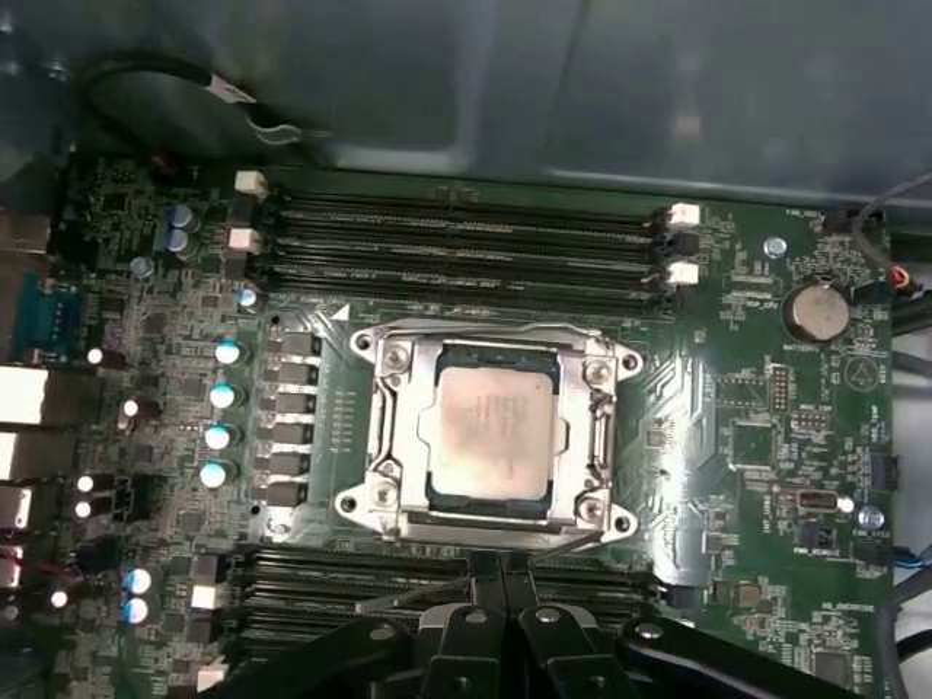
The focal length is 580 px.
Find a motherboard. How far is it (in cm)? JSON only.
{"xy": [370, 379], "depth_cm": 20.2}
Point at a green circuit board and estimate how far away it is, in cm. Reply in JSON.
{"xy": [743, 418], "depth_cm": 20.3}
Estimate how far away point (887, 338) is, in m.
0.208
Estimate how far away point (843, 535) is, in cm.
19.9
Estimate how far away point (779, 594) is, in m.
0.197
